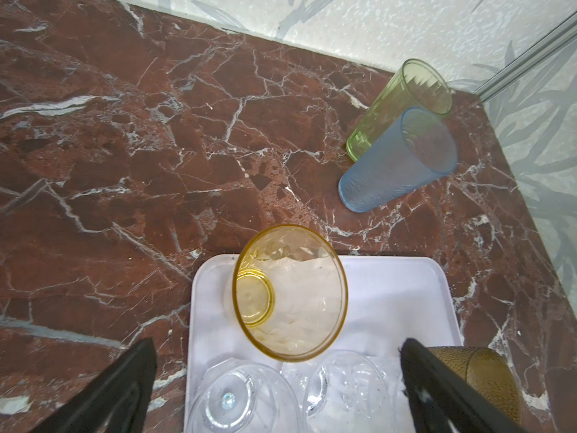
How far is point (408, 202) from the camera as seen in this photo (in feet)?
1.448

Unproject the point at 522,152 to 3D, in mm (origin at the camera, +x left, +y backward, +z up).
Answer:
(-595, -638, 154)

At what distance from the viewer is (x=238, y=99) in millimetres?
373

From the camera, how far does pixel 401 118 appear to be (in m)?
0.273

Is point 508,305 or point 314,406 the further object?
point 508,305

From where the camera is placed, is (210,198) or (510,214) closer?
(210,198)

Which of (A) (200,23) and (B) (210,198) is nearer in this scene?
(B) (210,198)

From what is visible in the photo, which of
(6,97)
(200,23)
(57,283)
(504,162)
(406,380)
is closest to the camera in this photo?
(406,380)

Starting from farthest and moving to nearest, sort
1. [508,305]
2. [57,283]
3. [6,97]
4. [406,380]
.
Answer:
[508,305] > [6,97] > [57,283] > [406,380]

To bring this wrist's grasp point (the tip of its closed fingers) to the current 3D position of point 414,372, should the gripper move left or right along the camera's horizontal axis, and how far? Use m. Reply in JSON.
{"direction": "right", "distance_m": 0.049}

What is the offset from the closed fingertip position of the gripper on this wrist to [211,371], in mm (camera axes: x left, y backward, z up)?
(75, -153, -98)

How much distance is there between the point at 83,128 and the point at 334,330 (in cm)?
33.9

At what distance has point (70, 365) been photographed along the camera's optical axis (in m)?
0.213

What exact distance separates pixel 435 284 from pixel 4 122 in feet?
1.944

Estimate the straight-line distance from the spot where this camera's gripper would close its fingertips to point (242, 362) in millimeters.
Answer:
198

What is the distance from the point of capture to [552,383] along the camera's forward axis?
0.431 meters

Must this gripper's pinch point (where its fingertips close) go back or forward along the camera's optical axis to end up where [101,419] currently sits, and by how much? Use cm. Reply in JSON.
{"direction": "back", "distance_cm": 3.0}

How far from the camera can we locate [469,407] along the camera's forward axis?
2.59 inches

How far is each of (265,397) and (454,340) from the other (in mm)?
296

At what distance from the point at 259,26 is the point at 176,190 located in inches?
13.78

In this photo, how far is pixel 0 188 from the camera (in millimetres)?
232

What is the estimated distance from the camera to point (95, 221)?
25.4 centimetres

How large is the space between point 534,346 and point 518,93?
56.9 cm

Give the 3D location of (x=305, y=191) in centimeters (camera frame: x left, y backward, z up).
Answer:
(-2.6, -36.7, 3.6)

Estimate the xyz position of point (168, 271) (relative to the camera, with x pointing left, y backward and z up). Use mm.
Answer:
(133, -265, -57)

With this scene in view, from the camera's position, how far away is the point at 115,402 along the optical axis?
0.070 m

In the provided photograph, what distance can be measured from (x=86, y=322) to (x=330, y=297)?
23.1 centimetres
